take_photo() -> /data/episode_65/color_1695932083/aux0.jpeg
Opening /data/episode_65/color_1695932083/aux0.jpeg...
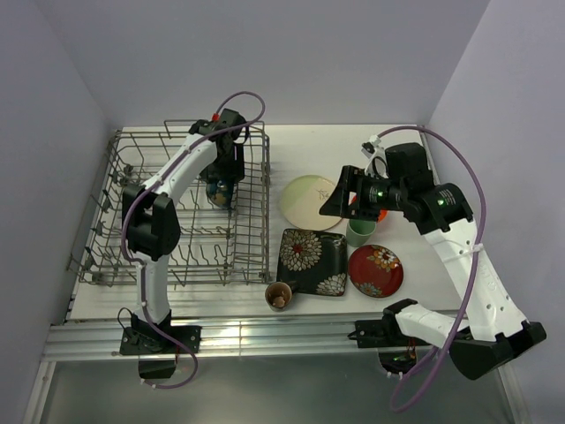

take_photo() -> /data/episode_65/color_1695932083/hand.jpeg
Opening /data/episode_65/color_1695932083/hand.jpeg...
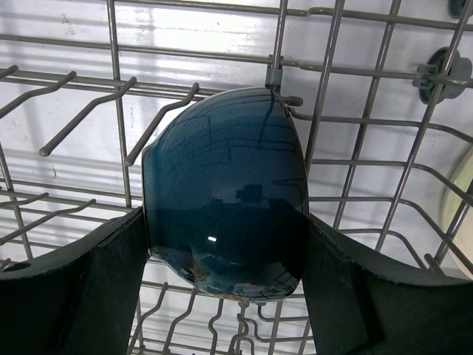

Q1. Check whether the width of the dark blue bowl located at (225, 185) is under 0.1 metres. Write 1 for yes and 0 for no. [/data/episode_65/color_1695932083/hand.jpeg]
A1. 1

